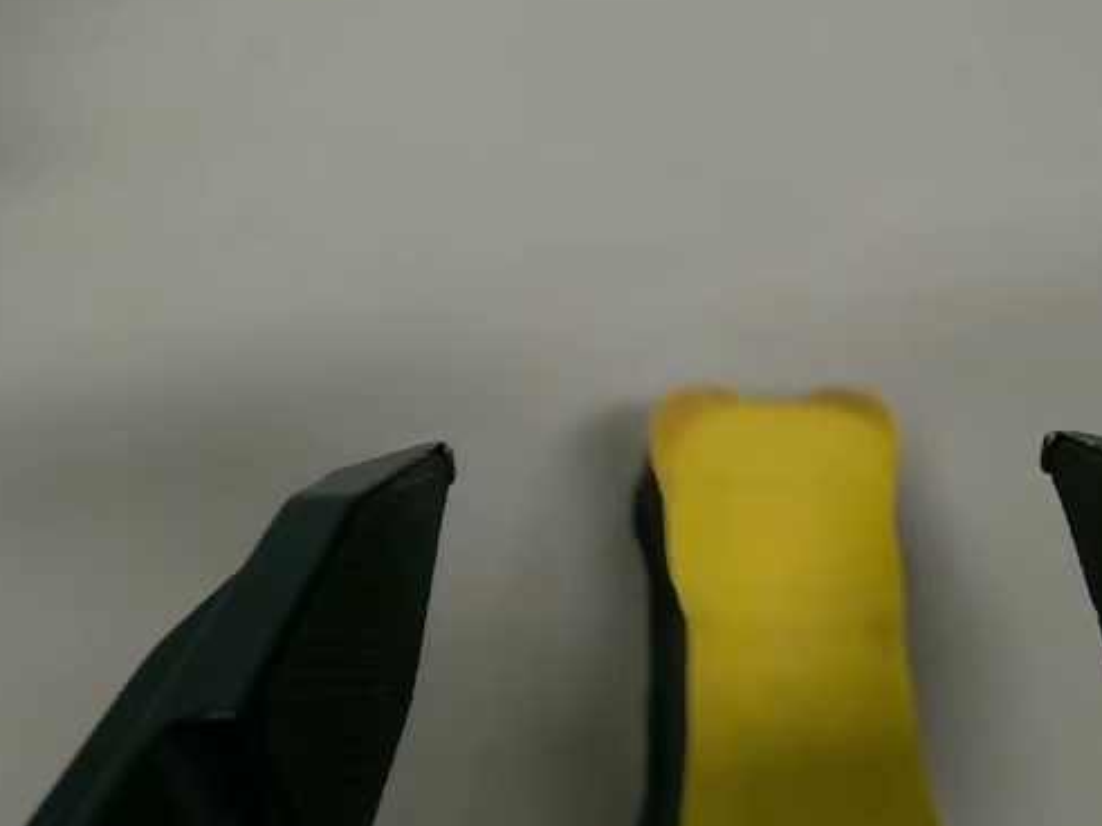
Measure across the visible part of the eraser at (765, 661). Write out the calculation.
Physical size ~ 3.9 cm
Edges: (649, 661), (910, 661)
Size in the image = 910 - 649 = 261 px
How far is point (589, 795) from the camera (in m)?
0.12
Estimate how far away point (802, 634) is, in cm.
11.5
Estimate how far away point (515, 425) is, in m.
0.15
